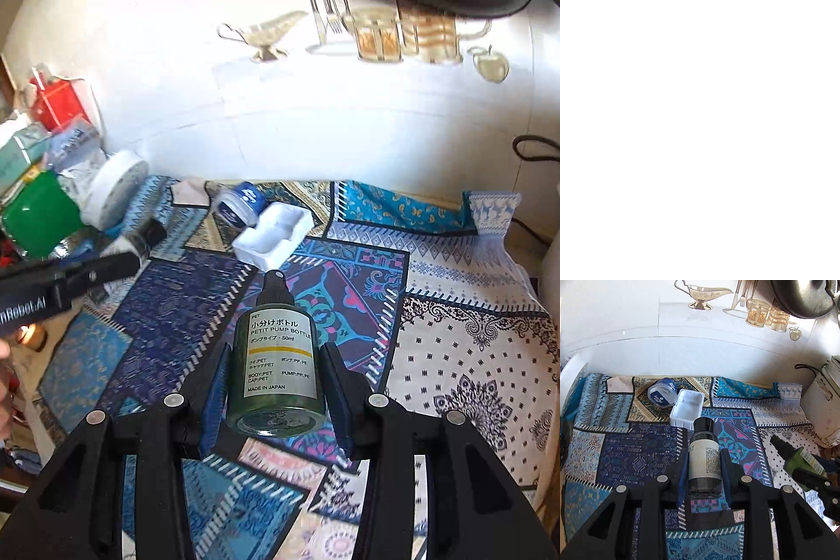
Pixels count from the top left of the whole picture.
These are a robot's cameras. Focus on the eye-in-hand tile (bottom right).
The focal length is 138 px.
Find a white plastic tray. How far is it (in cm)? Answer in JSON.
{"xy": [687, 409], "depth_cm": 35.0}
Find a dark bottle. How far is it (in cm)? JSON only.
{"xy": [704, 460], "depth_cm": 10.2}
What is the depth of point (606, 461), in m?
0.250
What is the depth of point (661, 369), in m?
0.368
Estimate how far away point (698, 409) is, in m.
0.356
